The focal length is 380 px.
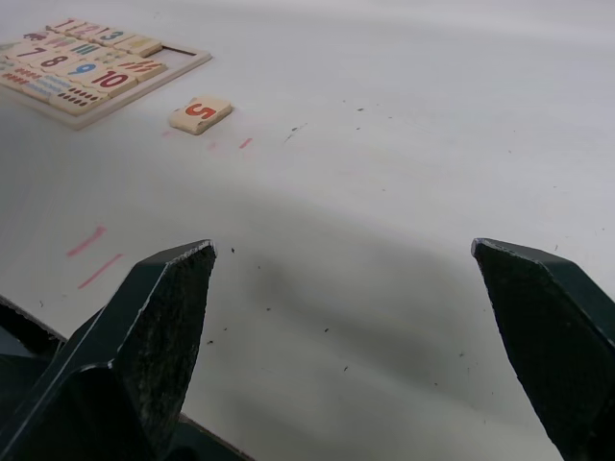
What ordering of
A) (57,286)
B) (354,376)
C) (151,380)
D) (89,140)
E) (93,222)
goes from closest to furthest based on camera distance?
1. (151,380)
2. (354,376)
3. (57,286)
4. (93,222)
5. (89,140)

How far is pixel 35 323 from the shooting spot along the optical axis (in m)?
0.142

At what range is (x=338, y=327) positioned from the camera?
0.430 feet

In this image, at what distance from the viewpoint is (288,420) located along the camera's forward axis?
0.363ft

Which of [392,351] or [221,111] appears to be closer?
[392,351]

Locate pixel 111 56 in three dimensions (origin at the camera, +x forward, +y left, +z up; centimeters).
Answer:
(30.9, 16.3, 14.4)

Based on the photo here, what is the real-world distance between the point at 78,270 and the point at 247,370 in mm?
89

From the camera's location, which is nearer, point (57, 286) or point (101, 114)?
point (57, 286)

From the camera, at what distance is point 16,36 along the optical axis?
36.0 cm

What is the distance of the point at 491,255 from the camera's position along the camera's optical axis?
0.091 m

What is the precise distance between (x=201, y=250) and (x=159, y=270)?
0.79 inches

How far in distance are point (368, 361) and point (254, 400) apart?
0.038m

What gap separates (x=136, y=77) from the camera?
280 mm

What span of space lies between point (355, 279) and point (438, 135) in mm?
114

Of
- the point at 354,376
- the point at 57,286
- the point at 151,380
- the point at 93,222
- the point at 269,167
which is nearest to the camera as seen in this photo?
the point at 151,380

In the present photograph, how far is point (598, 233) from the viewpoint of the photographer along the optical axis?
15.4 centimetres

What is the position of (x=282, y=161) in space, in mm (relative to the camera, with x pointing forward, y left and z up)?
(202, 13, 36)

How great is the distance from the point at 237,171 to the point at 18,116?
17.8 centimetres

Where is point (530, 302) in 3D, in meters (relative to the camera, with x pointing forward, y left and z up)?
(0.076, -0.046, -0.015)

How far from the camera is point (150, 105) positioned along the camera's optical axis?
10.06 inches

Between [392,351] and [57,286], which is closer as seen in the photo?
[392,351]

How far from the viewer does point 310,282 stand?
14.5 centimetres
